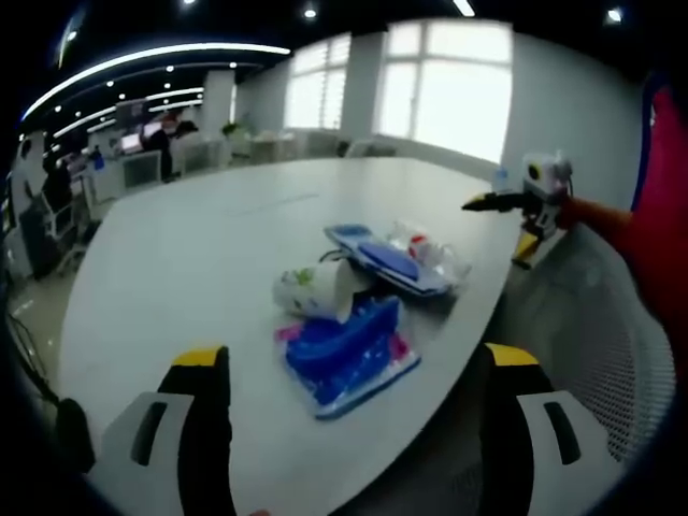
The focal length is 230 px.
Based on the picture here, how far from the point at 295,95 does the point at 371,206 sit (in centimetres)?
435.1

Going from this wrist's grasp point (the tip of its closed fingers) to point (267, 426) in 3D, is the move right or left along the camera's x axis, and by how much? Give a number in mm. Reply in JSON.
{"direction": "left", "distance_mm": 72}

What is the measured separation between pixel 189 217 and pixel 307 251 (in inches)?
14.30

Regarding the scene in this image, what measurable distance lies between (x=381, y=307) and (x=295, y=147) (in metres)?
3.20

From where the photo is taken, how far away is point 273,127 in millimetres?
4297

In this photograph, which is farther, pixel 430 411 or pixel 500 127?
pixel 500 127

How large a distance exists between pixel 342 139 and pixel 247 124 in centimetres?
421.6

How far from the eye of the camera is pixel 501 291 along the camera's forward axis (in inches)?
13.79

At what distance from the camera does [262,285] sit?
1.013ft

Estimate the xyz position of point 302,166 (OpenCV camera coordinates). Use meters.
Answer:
(-0.267, -0.456, 1.126)

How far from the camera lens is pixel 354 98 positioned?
9.212ft

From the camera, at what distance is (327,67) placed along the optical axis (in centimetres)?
290.0

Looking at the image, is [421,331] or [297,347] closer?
[297,347]

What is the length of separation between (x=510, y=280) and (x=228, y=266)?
20.34 inches

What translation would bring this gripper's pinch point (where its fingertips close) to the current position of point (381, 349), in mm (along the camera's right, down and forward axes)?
(31, 49, 94)

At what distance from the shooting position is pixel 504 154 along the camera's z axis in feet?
5.79

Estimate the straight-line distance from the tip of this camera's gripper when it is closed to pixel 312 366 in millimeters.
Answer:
84

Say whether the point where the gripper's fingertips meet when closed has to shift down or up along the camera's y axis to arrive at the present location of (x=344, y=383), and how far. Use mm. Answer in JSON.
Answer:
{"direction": "down", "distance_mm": 69}

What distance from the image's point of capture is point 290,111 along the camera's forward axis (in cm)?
384.2

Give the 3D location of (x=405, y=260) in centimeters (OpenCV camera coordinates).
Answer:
(8.2, 1.3, 35.2)

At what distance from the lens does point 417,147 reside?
2495 millimetres

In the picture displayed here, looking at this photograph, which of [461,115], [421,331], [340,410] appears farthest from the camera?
[461,115]

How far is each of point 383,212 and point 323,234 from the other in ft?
0.74

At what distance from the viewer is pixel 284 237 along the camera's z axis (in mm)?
437

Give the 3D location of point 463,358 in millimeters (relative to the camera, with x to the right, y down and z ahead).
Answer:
(133, 127, 230)

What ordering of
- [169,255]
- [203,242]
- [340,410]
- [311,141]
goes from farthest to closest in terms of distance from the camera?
[311,141], [203,242], [169,255], [340,410]
